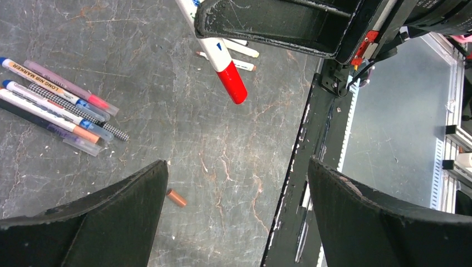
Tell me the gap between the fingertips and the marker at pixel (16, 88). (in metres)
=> about 0.308 metres
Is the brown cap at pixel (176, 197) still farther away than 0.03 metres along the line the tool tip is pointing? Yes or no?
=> yes
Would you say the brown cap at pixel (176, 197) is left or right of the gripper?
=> left
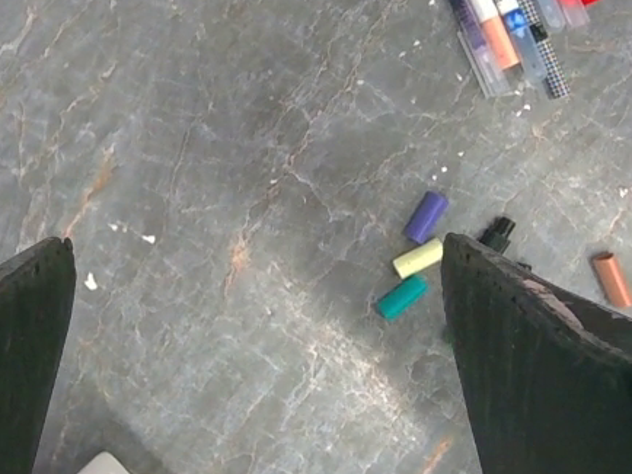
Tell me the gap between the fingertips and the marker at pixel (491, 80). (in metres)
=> about 0.267 metres
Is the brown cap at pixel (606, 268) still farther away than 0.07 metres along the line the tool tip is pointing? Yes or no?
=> yes
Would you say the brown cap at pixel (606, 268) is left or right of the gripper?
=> right
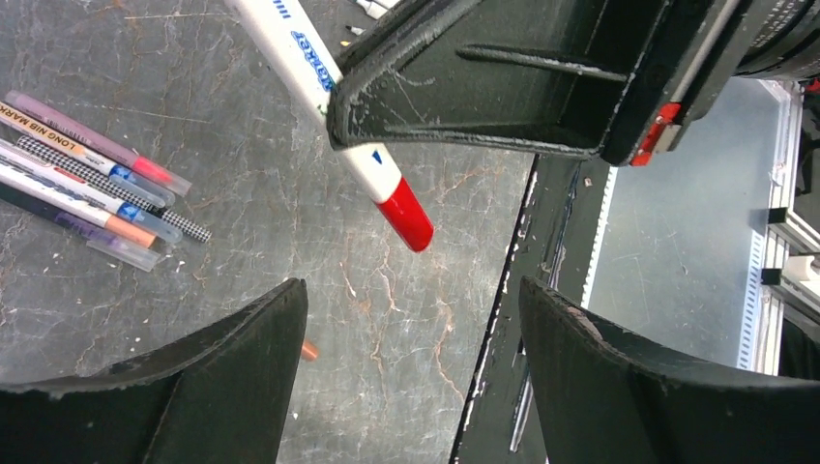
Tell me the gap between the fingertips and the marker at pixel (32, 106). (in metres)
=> about 0.300 metres
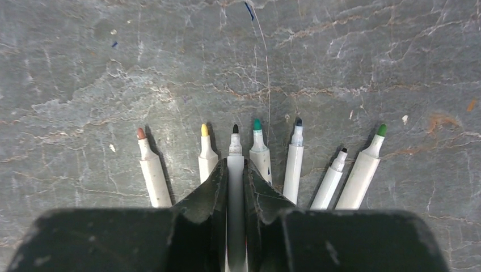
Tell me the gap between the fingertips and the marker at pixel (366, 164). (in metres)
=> about 0.079 metres
